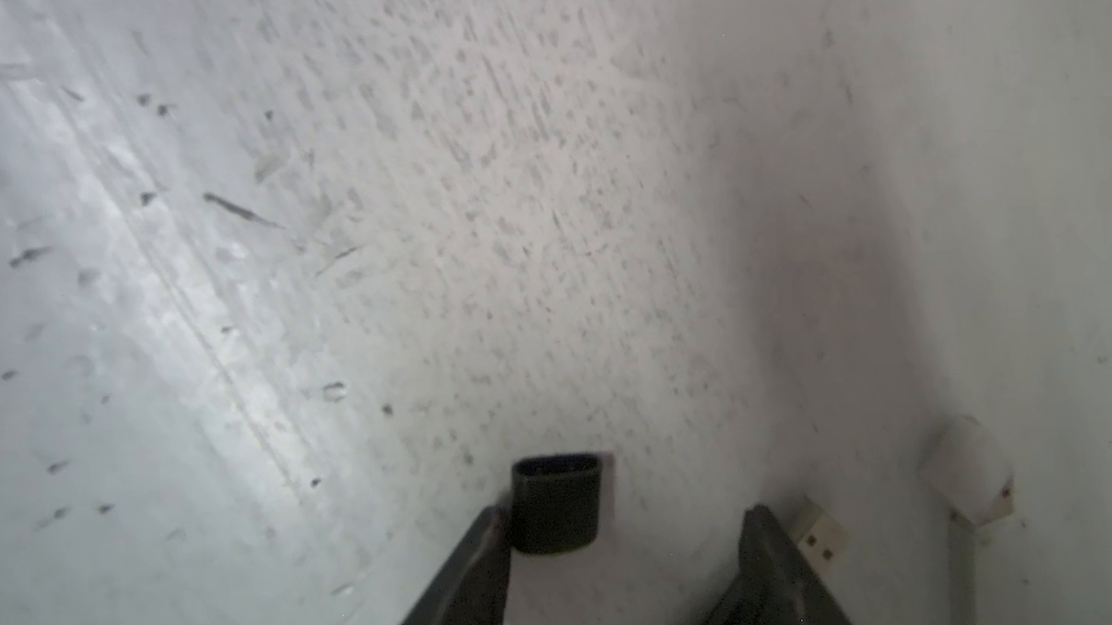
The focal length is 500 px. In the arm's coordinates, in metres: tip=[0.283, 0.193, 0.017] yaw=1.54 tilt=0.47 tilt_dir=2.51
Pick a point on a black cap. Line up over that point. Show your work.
Black cap: at (556, 506)
Where the gripper would land: (617, 506)
Offset right in the picture ≈ -0.013 m
Offset up in the picture ≈ 0.006 m
Picture right, in the arm's axes = (cos(yaw), sin(yaw)) = (cos(1.54), sin(1.54)) = (0.031, 1.000)
Picture up, in the arm's axes = (-sin(yaw), cos(yaw)) = (-1.000, 0.031)
Move = offset right · picture right + offset up · picture up = -0.013 · (0.031, 1.000) + 0.006 · (-1.000, 0.031) = (-0.006, -0.013) m
Target = tip + move = (0.283, 0.193) + (-0.006, -0.013) = (0.277, 0.180) m
Length of the move = √((-0.006)² + (-0.013)²) = 0.014 m
Already lined up (within 0.02 m)? 0.014 < 0.02, so yes
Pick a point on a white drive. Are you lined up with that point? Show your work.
White drive: at (976, 595)
Where the gripper would land: (617, 506)
Offset right in the picture ≈ 0.094 m
Offset up in the picture ≈ -0.034 m
Picture right, in the arm's axes = (cos(yaw), sin(yaw)) = (cos(1.54), sin(1.54)) = (0.031, 1.000)
Picture up, in the arm's axes = (-sin(yaw), cos(yaw)) = (-1.000, 0.031)
Move = offset right · picture right + offset up · picture up = 0.094 · (0.031, 1.000) + (-0.034) · (-1.000, 0.031) = (0.037, 0.093) m
Target = tip + move = (0.283, 0.193) + (0.037, 0.093) = (0.320, 0.286) m
Length of the move = √(0.037² + 0.093²) = 0.100 m
Lined up (within 0.02 m)? 0.100 ≥ 0.02, so no
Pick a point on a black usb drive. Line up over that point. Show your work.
Black usb drive: at (820, 536)
Where the gripper would land: (617, 506)
Offset right in the picture ≈ 0.047 m
Offset up in the picture ≈ -0.013 m
Picture right, in the arm's axes = (cos(yaw), sin(yaw)) = (cos(1.54), sin(1.54)) = (0.031, 1.000)
Picture up, in the arm's axes = (-sin(yaw), cos(yaw)) = (-1.000, 0.031)
Move = offset right · picture right + offset up · picture up = 0.047 · (0.031, 1.000) + (-0.013) · (-1.000, 0.031) = (0.014, 0.047) m
Target = tip + move = (0.283, 0.193) + (0.014, 0.047) = (0.297, 0.240) m
Length of the move = √(0.014² + 0.047²) = 0.049 m
Already lined up (within 0.02 m)? 0.049 ≥ 0.02, so no
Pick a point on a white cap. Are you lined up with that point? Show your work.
White cap: at (969, 456)
Where the gripper would land: (617, 506)
Offset right in the picture ≈ 0.091 m
Offset up in the picture ≈ 0.000 m
Picture right, in the arm's axes = (cos(yaw), sin(yaw)) = (cos(1.54), sin(1.54)) = (0.031, 1.000)
Picture up, in the arm's axes = (-sin(yaw), cos(yaw)) = (-1.000, 0.031)
Move = offset right · picture right + offset up · picture up = 0.091 · (0.031, 1.000) + 0.000 · (-1.000, 0.031) = (0.003, 0.091) m
Target = tip + move = (0.283, 0.193) + (0.003, 0.091) = (0.286, 0.284) m
Length of the move = √(0.003² + 0.091²) = 0.091 m
Lined up (within 0.02 m)? 0.091 ≥ 0.02, so no
